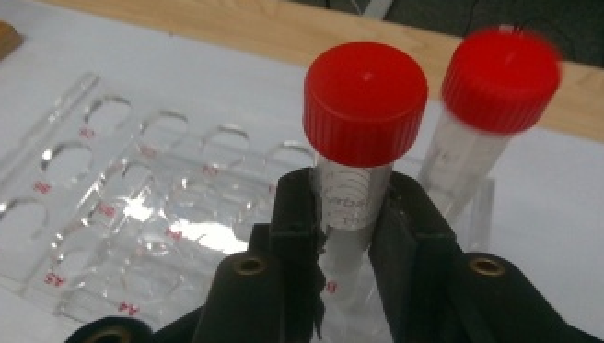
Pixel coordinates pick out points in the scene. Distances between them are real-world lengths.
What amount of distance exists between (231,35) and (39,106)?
0.145m

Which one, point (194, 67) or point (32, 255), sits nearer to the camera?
point (32, 255)

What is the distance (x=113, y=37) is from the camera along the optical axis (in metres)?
0.290

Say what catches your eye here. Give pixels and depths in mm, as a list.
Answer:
- red-capped tube (361,146): 52 mm

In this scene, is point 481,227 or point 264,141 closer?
point 481,227

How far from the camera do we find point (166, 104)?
0.250 metres

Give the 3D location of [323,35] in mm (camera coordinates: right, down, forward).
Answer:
(17, -107, 320)

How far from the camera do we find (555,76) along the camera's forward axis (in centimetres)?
7.5

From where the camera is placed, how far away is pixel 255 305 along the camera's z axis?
6.0 cm

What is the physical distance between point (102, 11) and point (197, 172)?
0.284 m

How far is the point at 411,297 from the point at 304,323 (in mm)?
22

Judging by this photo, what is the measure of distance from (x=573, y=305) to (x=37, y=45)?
0.360 m

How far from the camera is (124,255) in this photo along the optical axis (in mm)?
117

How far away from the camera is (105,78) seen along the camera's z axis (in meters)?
0.265

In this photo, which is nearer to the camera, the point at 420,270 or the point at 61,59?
the point at 420,270

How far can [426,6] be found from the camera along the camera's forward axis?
4.534 ft

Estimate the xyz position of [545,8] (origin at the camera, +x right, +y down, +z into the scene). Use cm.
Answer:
(83.1, -55.5, 136.1)

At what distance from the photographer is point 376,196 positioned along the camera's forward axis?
80 mm
